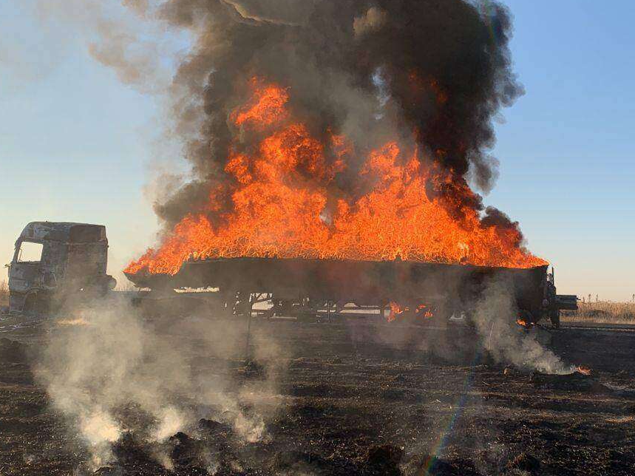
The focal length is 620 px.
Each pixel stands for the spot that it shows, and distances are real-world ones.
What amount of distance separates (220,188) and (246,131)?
291 centimetres

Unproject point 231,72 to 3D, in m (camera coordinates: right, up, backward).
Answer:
(-3.28, 6.43, -24.28)

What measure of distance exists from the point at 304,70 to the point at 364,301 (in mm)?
9163

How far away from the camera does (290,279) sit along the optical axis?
19.5m

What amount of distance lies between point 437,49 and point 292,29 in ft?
18.1

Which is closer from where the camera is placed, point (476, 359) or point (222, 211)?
point (476, 359)

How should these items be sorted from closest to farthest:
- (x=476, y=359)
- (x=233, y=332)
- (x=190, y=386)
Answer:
(x=190, y=386) → (x=476, y=359) → (x=233, y=332)

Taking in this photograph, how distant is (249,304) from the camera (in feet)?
66.6

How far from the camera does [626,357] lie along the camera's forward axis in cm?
1767

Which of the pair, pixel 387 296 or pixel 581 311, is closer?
pixel 387 296

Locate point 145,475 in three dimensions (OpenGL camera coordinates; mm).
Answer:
(-1941, -2727, -7624)

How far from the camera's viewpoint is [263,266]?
769 inches

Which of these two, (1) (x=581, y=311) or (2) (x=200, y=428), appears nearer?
(2) (x=200, y=428)

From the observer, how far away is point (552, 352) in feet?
57.3

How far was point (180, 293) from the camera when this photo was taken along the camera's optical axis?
68.5ft

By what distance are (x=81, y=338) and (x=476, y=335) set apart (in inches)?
464

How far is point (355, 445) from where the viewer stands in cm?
872

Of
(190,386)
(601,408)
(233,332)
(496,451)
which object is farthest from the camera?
(233,332)

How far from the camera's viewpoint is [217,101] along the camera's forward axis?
80.6ft

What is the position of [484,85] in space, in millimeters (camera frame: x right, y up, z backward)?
(6460, 5908, -23184)

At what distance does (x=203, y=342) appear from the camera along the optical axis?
1982 cm

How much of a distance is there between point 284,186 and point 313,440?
48.1ft

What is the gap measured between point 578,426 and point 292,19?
59.7ft
